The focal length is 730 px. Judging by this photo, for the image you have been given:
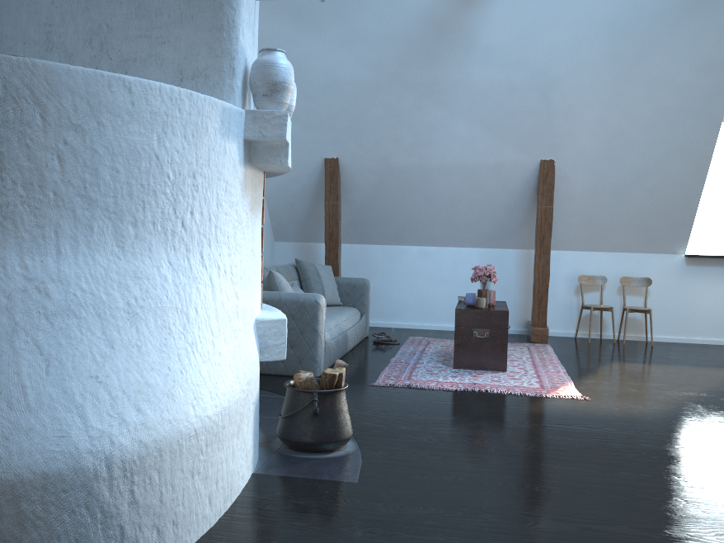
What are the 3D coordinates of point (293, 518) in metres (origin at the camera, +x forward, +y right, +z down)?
(2.73, -0.26, 0.92)

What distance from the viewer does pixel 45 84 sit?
2.31m

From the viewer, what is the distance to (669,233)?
25.5 feet

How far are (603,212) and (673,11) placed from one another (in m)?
2.19

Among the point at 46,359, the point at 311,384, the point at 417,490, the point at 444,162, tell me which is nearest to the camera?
the point at 46,359

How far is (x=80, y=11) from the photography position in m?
3.22

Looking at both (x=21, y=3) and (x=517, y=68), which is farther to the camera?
(x=517, y=68)

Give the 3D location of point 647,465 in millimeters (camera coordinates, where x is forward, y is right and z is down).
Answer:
(3556, 1369, 927)

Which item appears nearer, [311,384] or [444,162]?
[311,384]

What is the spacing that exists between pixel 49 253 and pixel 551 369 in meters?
4.59

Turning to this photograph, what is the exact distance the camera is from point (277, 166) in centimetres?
342

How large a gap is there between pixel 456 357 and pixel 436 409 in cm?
146

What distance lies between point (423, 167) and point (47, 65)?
18.4ft

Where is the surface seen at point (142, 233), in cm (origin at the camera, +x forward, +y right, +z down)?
(258, -78, -13)

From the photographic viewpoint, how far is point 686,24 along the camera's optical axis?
20.5ft

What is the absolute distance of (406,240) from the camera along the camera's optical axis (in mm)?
8368

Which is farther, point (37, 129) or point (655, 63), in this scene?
point (655, 63)

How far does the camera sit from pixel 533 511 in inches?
114

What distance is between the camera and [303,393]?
3561mm

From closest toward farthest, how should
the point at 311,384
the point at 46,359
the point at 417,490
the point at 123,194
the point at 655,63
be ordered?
the point at 46,359
the point at 123,194
the point at 417,490
the point at 311,384
the point at 655,63

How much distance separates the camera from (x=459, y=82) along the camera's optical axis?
22.7 ft

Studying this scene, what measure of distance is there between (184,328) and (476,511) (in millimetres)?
1330

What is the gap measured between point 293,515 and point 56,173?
4.91 ft
